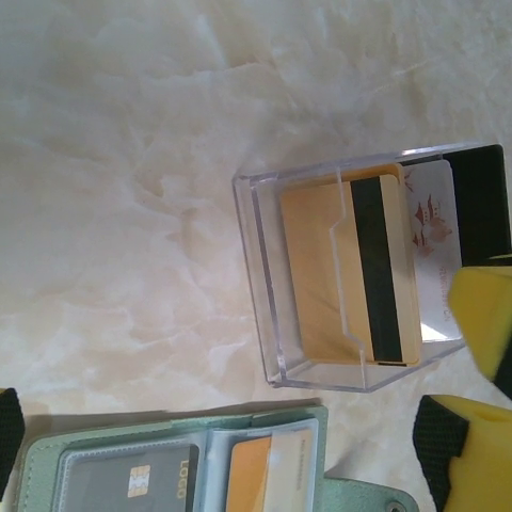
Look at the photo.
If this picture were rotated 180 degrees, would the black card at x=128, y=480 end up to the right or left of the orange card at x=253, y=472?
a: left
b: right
b
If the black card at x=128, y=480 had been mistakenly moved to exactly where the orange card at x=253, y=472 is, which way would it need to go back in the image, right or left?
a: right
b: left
b
